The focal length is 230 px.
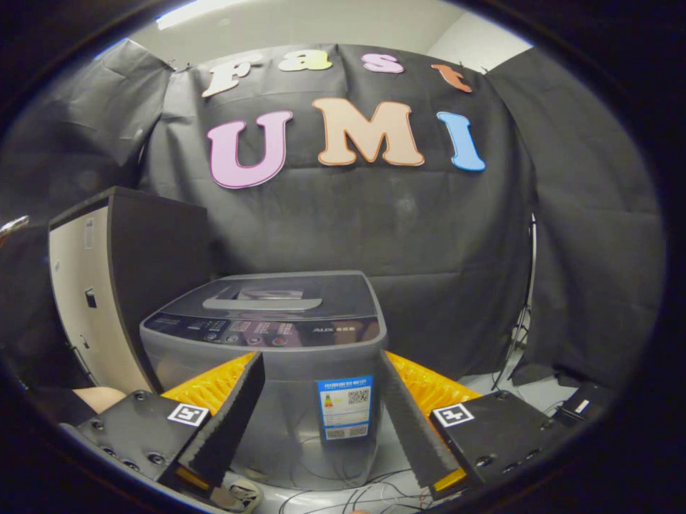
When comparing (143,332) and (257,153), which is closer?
(143,332)

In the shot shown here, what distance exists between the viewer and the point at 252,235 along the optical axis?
0.652m

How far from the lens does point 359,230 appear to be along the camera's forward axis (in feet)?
2.192

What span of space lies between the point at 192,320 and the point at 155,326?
62 millimetres

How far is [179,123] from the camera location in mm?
590

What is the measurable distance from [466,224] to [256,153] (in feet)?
2.361

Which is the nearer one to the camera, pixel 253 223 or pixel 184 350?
pixel 184 350

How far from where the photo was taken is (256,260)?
25.87 inches

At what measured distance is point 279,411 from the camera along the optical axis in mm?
218

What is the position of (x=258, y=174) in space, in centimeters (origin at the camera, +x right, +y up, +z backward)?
(-25.2, 29.0, -63.7)

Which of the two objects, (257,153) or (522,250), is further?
(522,250)

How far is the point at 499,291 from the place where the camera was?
0.747 m

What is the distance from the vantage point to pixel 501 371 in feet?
2.549

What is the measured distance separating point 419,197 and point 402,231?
136mm

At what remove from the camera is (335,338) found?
24.6 cm

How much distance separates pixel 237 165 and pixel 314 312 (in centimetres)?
60.0

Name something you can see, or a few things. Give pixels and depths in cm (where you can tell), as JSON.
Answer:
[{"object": "dark control panel", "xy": [266, 333], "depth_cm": 25.7}, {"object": "small square black-and-white marker", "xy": [188, 414], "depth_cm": 5.3}, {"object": "tall cabinet", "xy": [108, 285]}, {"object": "blue sticker", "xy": [345, 407], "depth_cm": 22.7}]

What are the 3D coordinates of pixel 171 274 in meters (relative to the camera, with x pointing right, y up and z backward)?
(-0.327, -0.035, -0.362)
